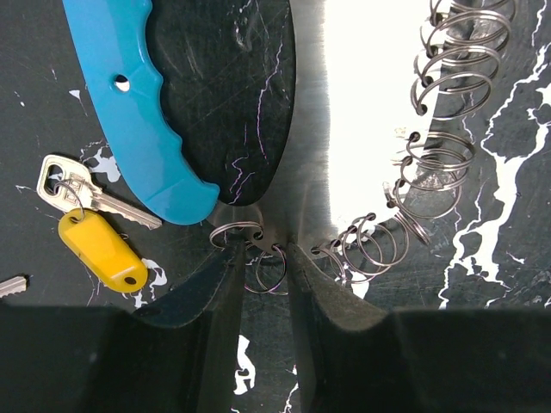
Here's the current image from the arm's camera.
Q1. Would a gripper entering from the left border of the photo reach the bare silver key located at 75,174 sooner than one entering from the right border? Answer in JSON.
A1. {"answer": "yes"}

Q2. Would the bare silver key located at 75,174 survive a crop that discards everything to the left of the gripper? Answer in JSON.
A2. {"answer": "no"}

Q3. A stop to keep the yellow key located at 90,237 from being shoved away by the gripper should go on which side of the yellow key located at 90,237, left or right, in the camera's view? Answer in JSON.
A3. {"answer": "left"}

